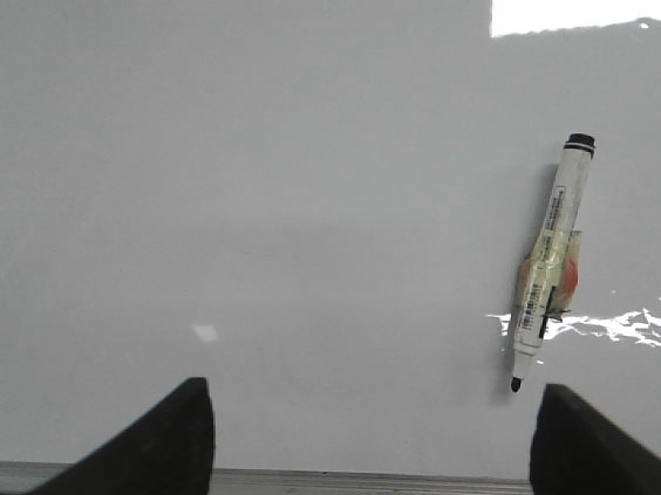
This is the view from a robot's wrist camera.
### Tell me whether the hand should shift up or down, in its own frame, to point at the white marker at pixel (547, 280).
Down

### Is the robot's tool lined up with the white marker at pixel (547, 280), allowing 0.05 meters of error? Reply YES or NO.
NO

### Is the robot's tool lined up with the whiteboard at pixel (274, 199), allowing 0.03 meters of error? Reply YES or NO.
NO

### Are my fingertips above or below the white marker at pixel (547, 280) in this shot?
Below

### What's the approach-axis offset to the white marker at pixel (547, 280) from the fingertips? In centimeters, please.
About 17.5 centimeters

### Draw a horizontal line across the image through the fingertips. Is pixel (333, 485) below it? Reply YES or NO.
YES

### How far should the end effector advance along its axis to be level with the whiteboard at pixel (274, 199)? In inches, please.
About 9.4 inches

